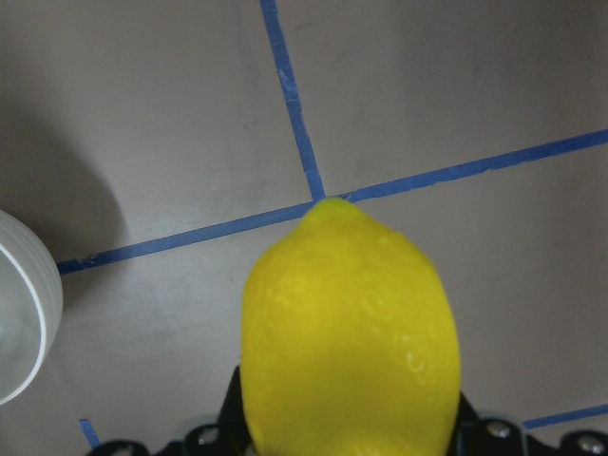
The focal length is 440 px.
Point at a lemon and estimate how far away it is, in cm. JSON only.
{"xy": [351, 332], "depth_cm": 11.2}
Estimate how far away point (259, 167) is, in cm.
31.5
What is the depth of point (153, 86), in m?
0.297
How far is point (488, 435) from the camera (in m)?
0.109
